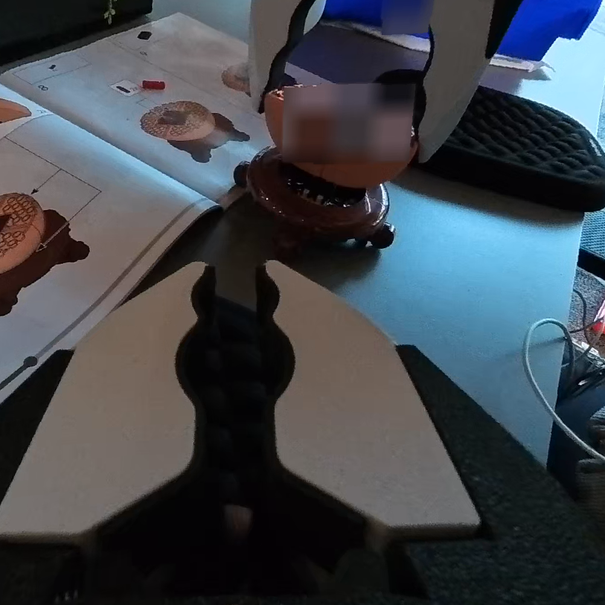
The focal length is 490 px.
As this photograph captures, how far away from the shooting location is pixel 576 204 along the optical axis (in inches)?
14.28

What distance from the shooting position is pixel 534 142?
0.382 metres

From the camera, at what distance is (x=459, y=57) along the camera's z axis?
0.217 meters

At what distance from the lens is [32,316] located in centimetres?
18.8

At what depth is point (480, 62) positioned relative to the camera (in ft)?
0.708

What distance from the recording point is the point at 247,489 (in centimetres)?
15.9

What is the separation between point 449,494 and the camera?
7.1cm
